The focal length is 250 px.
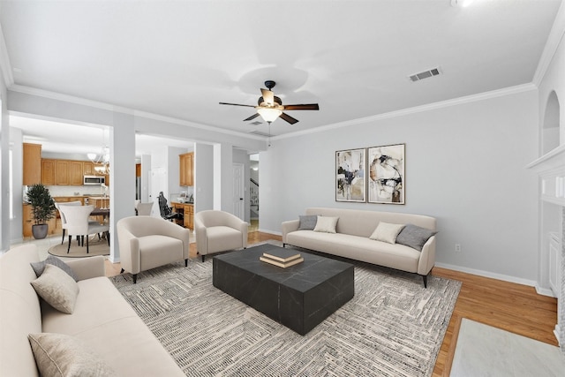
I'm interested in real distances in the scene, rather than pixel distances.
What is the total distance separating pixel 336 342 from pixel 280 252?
124 cm

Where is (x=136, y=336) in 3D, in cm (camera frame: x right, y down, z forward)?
(-87, 88, 149)

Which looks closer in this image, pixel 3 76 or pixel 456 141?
pixel 3 76

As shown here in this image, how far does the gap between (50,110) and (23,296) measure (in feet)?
11.3

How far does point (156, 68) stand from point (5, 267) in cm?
228

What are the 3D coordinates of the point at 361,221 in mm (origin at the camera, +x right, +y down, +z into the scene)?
(1423, 588, 4523)

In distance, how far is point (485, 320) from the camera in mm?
2496

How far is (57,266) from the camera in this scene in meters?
2.12

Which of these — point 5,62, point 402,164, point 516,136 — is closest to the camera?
point 5,62

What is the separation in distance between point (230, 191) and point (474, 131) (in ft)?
15.6

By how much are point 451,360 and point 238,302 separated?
1.98 m

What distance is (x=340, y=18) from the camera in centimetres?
201

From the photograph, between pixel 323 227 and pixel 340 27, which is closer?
pixel 340 27

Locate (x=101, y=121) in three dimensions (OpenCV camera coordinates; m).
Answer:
(-2.93, -1.08, 4.05)

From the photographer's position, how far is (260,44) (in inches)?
92.7

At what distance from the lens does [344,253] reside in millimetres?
3961

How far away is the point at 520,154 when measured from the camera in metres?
3.36

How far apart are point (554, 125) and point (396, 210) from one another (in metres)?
2.23

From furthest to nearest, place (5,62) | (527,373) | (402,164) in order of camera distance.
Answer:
(402,164) > (5,62) > (527,373)

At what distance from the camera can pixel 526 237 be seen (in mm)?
3344

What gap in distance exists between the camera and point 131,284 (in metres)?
3.26

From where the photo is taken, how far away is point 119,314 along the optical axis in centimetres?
174
